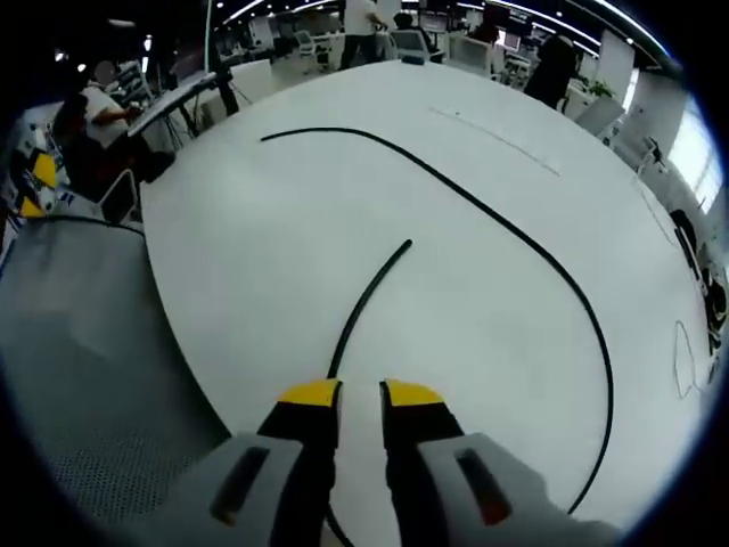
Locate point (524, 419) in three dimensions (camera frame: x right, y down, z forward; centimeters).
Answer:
(13.4, 12.0, 14.2)

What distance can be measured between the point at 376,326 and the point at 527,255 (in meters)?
0.181

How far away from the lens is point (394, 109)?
1.302ft

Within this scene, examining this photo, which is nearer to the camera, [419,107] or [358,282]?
[358,282]

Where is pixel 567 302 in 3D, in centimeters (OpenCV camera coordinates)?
(21.7, 2.7, 18.7)

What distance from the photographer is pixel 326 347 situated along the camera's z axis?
18.6 cm

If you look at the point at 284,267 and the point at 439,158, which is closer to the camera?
the point at 284,267

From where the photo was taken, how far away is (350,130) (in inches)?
13.99

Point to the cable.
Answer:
[374, 282]

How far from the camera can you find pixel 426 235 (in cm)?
23.5

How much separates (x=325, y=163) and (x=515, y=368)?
33.1 centimetres

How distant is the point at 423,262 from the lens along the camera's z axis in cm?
22.0

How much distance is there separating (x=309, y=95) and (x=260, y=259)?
0.525 metres

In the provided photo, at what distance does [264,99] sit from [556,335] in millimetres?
822

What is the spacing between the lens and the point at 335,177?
0.948 ft

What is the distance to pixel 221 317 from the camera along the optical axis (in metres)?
0.203

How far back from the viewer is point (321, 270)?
222mm

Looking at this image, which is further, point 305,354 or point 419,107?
point 419,107
